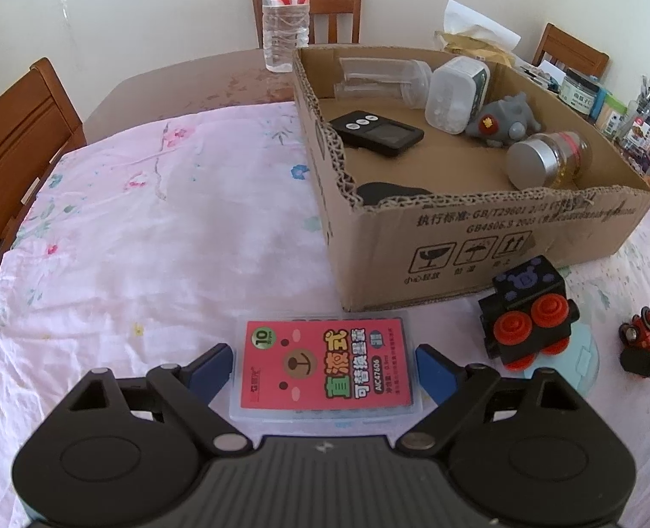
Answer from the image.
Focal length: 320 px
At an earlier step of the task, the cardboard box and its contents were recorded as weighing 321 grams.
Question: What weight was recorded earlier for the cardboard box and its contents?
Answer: The recorded weight was 321 grams.

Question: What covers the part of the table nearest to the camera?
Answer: It is covered by a pale pink and white cloth with a floral pattern.

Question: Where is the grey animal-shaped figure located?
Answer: The grey animal-shaped figure is inside the open cardboard box.

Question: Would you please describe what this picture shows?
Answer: The picture shows a black gripper with blue-padded fingertips on either side of a clear case holding a red bear-face card, with an open cardboard box of assorted items and small black-and-red toys on a cloth-covered table.

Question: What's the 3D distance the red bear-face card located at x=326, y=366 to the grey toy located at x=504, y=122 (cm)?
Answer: 23.7 centimeters

